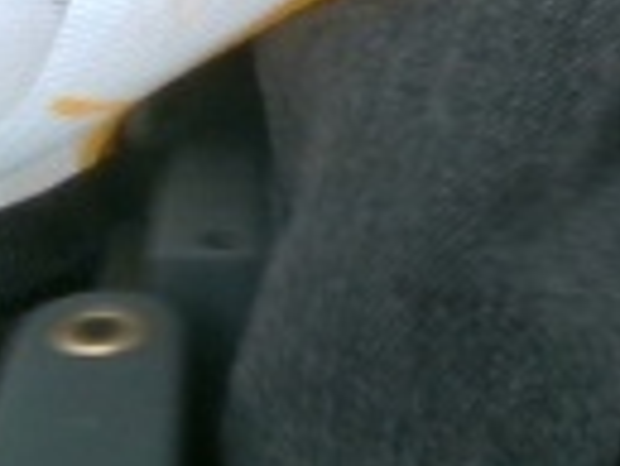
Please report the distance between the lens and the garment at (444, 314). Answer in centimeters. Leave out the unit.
6.8
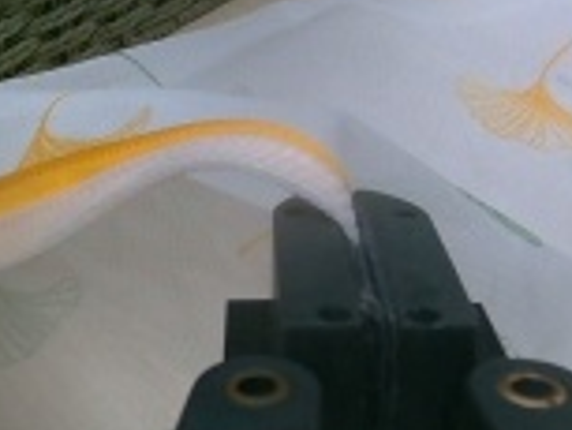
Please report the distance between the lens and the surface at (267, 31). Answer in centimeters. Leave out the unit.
33.0
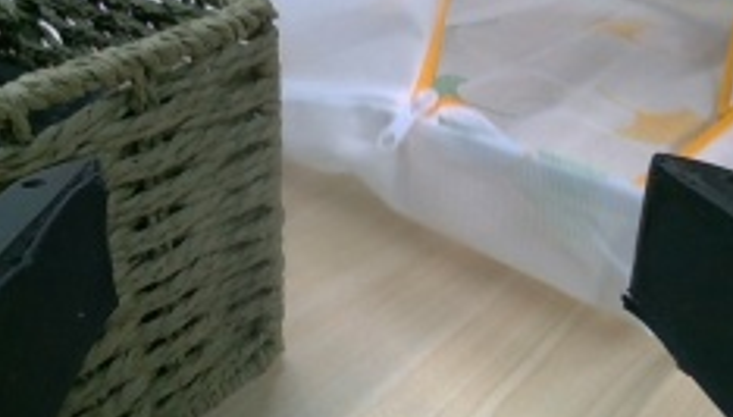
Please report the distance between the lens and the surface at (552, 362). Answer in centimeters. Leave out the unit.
23.0
